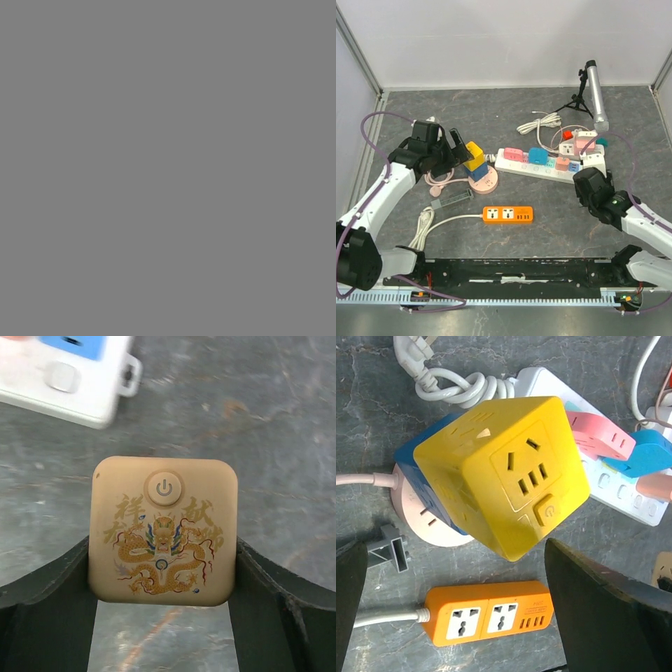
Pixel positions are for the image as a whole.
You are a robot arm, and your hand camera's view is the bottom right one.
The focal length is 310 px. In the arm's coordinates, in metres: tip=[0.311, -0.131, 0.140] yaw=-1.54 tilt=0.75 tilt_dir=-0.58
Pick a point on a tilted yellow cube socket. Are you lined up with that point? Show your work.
Tilted yellow cube socket: pixel (504, 471)
Spot straight below the gripper: (382, 490)
Offset right in the picture ≈ 0.016 m
Offset up in the picture ≈ 0.038 m
Picture right, in the arm's axes = (cos(yaw), sin(yaw)) = (cos(-1.54), sin(-1.54)) = (0.031, -1.000)
Picture up, in the arm's axes = (-sin(yaw), cos(yaw)) = (1.000, 0.031)
Move = offset right × picture right + offset up × picture up = 0.016 × (0.031, -1.000) + 0.038 × (1.000, 0.031) = (0.038, -0.015) m
New position = tip + move = (0.311, -0.131) + (0.038, -0.015) = (0.349, -0.146) m
Length of the move = √(0.038² + (-0.015)²) = 0.041 m
Lined up (within 0.02 m)? 0.041 ≥ 0.02, so no
